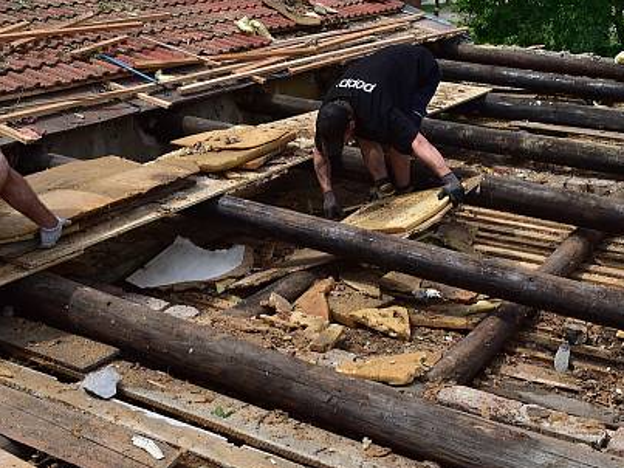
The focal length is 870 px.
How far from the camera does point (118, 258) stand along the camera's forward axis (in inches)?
200

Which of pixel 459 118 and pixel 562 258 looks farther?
pixel 459 118

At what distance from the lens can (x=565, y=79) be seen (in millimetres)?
8735

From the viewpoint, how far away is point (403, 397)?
10.6 ft

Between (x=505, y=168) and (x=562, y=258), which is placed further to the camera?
(x=505, y=168)

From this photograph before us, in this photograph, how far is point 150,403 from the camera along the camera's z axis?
3.46 metres

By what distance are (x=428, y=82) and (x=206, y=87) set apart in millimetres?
2085

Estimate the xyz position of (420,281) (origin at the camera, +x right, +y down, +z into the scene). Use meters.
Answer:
(0.62, 0.27, 5.04)

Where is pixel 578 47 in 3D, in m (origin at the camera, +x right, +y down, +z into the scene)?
(5.20, -3.64, 17.29)

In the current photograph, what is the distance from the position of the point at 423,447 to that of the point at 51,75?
190 inches

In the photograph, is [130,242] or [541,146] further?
[541,146]

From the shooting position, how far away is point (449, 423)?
3.07 meters

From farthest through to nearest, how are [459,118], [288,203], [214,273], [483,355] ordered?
[459,118] → [288,203] → [214,273] → [483,355]

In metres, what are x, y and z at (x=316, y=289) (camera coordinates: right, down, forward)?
(0.02, 0.30, 4.76)

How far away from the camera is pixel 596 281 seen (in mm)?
5097

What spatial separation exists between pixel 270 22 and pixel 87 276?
5342 millimetres

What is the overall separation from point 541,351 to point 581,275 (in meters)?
1.04

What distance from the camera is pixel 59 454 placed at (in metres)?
3.06

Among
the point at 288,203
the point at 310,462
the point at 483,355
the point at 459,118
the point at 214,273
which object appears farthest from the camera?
the point at 459,118

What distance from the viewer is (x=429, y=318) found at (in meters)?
4.57

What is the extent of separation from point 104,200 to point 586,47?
14546 millimetres

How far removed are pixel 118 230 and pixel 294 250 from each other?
1.20 meters

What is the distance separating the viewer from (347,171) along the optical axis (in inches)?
244
